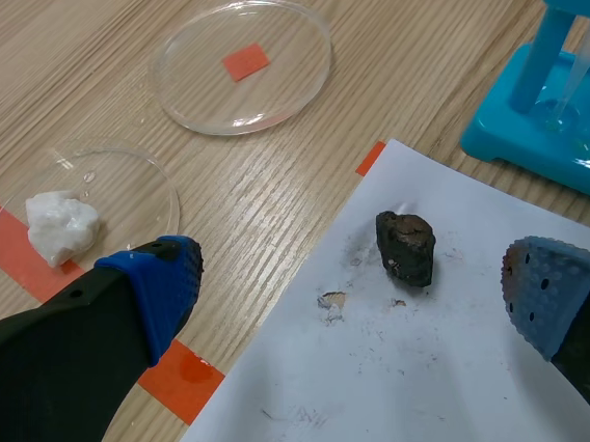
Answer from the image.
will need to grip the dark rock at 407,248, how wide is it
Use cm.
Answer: The dark rock at 407,248 measures 1.9 cm across.
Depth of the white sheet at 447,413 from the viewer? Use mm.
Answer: The distance from the camera to the white sheet at 447,413 is 129 mm.
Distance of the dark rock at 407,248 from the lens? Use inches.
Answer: Measured from the camera, the dark rock at 407,248 is 5.3 in away.
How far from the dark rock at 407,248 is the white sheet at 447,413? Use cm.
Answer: The direct distance between the white sheet at 447,413 and the dark rock at 407,248 works out to 5.4 cm.
